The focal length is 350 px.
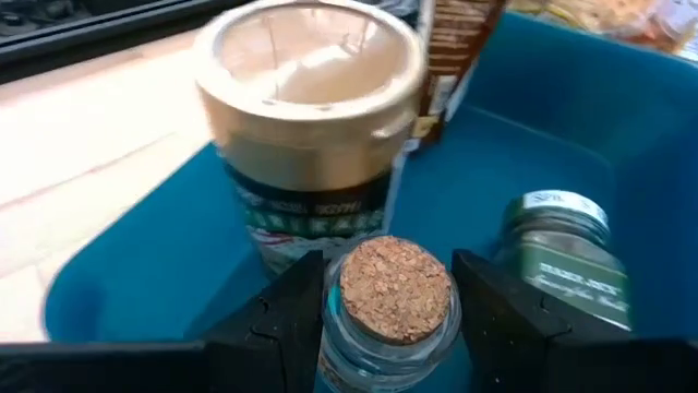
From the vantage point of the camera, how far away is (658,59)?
194 mm

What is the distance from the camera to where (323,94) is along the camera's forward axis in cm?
10.9

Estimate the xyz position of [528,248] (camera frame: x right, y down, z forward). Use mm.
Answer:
(68, 18, 136)

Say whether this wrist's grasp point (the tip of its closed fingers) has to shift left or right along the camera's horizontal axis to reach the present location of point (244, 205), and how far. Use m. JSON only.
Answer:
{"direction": "left", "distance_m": 0.045}

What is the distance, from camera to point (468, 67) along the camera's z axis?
19.1 cm

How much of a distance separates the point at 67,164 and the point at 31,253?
0.185 ft

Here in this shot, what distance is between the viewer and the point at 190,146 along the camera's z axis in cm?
21.7

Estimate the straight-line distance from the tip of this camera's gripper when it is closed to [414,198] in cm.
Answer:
9.7

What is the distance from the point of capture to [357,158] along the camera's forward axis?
0.311 ft

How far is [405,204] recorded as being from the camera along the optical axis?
197 mm

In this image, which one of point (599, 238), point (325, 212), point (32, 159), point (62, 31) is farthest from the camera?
point (62, 31)

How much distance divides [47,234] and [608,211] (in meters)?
0.302

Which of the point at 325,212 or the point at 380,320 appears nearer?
the point at 380,320

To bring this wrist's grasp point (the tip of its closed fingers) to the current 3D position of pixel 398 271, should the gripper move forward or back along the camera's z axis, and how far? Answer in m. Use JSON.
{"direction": "back", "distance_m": 0.022}

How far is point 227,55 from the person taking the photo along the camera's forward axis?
99 mm

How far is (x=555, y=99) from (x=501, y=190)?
78mm

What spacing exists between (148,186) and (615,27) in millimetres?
282

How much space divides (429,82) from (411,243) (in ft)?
0.402

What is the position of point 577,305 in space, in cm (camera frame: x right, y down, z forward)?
(7.7, 3.6, 12.0)

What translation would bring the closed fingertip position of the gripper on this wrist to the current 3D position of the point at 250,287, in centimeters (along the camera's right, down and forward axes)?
(-5.7, 2.1, 5.2)

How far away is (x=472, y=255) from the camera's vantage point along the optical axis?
0.100 metres

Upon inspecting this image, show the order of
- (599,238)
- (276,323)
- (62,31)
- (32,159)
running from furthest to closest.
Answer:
(62,31)
(32,159)
(599,238)
(276,323)

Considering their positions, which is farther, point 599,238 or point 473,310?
point 599,238

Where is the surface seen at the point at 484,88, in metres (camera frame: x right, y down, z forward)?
(0.094, -0.079, 0.249)

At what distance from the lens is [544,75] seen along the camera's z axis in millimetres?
225

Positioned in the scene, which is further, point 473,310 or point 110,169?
point 110,169

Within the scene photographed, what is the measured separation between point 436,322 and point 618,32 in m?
0.223
